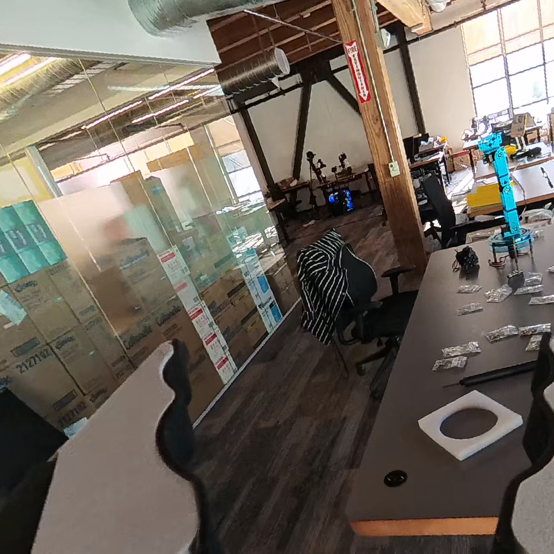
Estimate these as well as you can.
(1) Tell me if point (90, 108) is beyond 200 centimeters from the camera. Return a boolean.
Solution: True
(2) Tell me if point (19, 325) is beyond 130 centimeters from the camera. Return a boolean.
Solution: True
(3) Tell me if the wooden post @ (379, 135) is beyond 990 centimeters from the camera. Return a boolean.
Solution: False
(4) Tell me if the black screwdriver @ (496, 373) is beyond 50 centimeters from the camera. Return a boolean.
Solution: True
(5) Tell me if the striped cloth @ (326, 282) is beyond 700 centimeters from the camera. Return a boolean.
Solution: False
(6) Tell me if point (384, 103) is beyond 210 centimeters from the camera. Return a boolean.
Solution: True
